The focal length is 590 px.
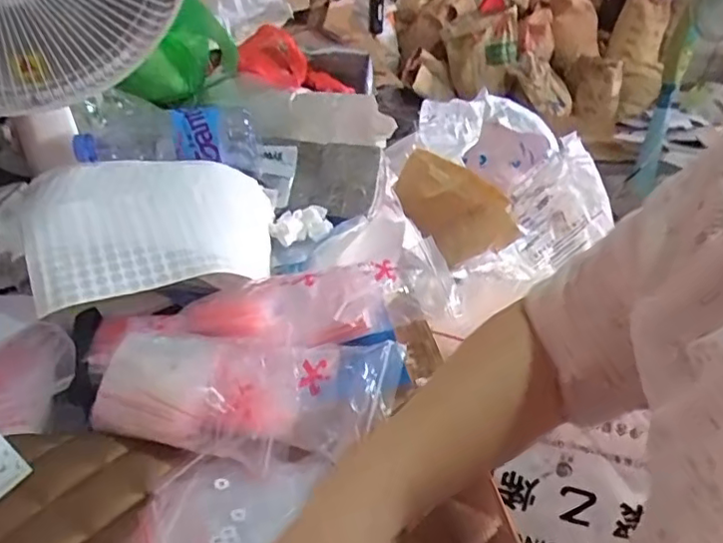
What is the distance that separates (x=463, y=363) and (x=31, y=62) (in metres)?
0.475

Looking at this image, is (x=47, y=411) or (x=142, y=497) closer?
(x=142, y=497)

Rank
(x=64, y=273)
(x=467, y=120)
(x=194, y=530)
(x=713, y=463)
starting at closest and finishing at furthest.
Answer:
(x=713, y=463) → (x=194, y=530) → (x=64, y=273) → (x=467, y=120)

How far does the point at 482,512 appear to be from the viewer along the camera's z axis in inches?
15.21

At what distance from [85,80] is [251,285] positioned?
286mm

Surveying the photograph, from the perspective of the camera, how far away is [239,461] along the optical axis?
423 millimetres

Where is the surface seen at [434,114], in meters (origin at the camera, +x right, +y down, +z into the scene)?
(0.187, -0.403, 1.526)

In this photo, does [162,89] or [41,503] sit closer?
[41,503]

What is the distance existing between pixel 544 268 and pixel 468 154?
384 millimetres

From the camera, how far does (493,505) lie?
389 mm

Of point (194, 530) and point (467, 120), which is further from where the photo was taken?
point (467, 120)

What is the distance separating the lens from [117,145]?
677 mm

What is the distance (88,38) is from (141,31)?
0.251 feet

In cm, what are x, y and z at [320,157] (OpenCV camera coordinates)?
(-4.9, -13.7, 71.4)

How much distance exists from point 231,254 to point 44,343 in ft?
0.754

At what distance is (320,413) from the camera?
0.444m

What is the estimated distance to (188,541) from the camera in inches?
14.81

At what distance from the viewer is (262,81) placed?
882 millimetres

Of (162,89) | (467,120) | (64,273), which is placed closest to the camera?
(64,273)

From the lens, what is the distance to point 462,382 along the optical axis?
330mm

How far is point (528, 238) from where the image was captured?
1.628 meters

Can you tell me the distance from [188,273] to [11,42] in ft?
0.837

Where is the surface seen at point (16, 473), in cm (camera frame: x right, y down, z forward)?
(-23.9, 14.0, 41.3)
